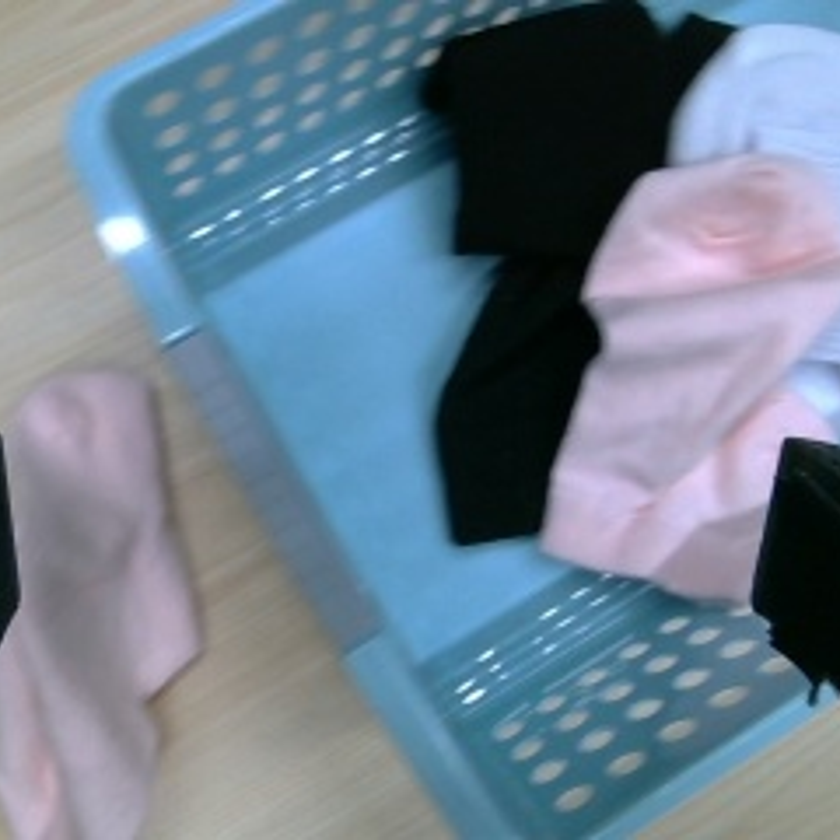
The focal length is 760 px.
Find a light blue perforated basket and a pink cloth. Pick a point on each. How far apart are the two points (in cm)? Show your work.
Light blue perforated basket: pixel (575, 694), depth: about 22.4 cm
Pink cloth: pixel (726, 274), depth: about 23.6 cm
Gap in the image plane: about 13.7 cm
Depth gap = 23.6 - 22.4 = 1.2 cm
Distance = sqrt(gap in the image plane^2 + depth gap^2) = sqrt(13.7^2 + 1.2^2) = 13.8 cm
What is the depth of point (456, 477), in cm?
24.6
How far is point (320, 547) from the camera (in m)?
0.169
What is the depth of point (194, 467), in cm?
25.3
